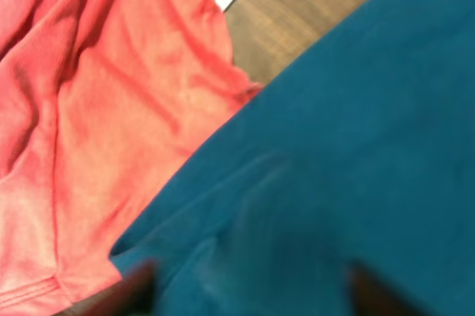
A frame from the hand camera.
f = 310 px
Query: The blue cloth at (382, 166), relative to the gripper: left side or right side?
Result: My answer: right.
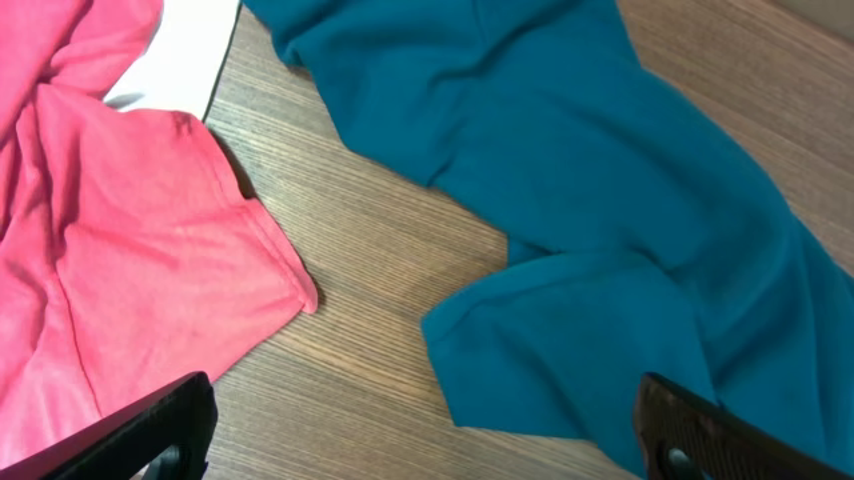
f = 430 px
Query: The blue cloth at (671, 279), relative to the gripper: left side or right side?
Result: My answer: right.
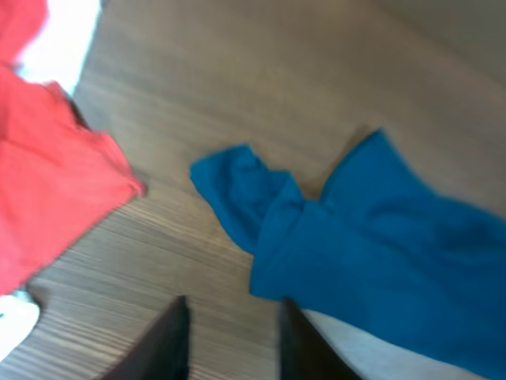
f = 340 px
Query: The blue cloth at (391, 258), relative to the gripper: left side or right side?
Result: My answer: right.
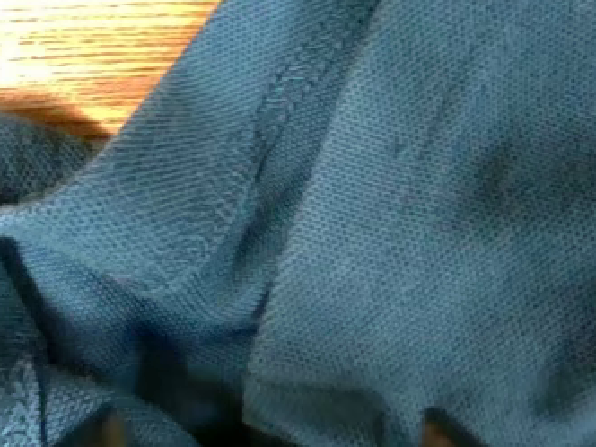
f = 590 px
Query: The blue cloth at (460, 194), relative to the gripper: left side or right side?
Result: My answer: right.
